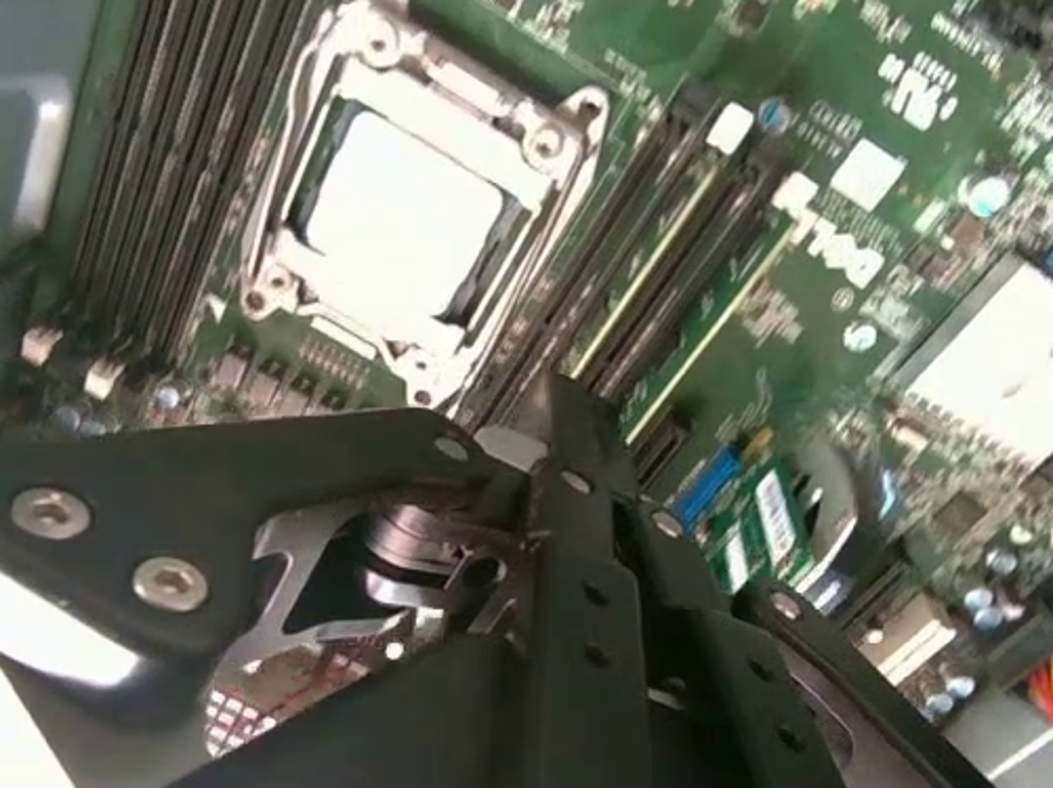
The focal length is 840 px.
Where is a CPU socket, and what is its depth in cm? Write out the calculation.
Position in the image: (425, 185)
Edges: (324, 332), (478, 64)
Span in the image = sqrt((478 - 324)**2 + (332 - 64)**2) = 309 px
Real span ~ 8.4 cm
Distance from the camera = focal length * real span / span in the image = 840 * 8.4 / 309 = 22.8 cm
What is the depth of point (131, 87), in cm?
21.5
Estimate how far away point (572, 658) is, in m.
0.084
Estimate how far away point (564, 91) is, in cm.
20.3
